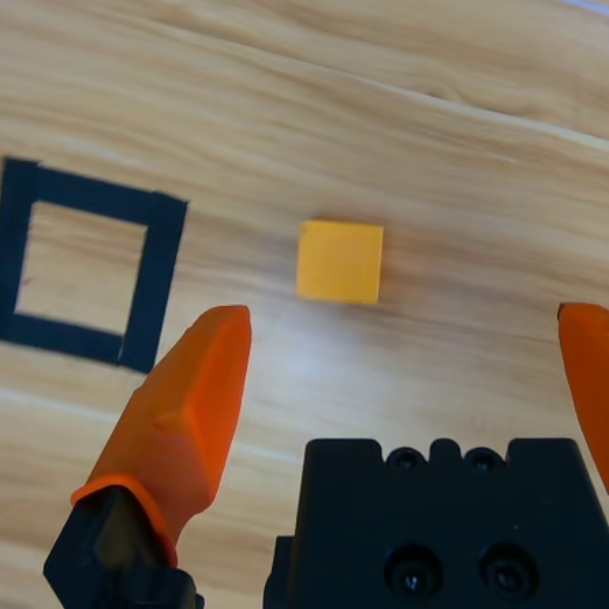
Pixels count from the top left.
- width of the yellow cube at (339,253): 1.6 inches
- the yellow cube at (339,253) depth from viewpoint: 10.3 inches
